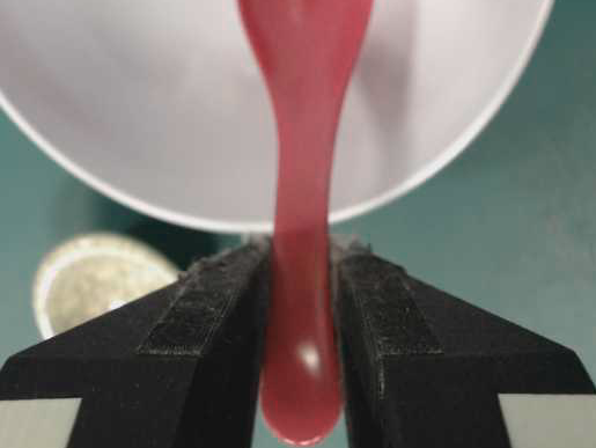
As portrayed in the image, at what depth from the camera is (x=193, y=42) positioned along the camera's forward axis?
0.777 feet

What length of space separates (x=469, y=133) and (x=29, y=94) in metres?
0.118

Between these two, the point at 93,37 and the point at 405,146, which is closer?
the point at 405,146

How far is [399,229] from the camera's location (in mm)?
270

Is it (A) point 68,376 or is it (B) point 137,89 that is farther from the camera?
(B) point 137,89

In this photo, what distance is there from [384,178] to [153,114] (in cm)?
7.5

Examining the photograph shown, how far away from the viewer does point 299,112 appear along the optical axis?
171 mm

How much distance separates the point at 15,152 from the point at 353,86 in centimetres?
13.9

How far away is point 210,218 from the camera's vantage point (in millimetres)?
205

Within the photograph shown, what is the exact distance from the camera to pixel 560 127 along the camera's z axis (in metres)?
0.245

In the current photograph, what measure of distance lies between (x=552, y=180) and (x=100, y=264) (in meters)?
0.162

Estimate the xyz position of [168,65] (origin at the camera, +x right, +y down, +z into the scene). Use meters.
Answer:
(-0.040, -0.049, 0.234)

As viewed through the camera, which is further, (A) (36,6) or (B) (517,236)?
(B) (517,236)

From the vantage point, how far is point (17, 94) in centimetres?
20.4

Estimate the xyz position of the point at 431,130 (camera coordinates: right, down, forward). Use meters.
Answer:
(0.034, -0.024, 0.192)

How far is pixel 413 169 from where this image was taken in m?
0.190

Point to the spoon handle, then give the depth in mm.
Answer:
[301,318], 161 mm

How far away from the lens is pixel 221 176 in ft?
0.708
